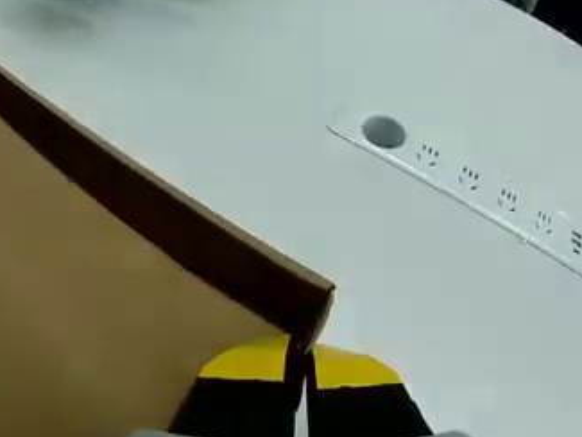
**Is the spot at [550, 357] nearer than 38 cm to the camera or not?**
Yes.

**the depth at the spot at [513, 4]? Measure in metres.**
1.941 m.

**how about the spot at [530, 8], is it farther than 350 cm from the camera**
No.

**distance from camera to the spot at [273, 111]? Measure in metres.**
0.325 m.

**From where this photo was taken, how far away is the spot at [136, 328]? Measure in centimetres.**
14.4 cm.

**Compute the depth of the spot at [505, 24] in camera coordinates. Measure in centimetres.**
52.6 cm.

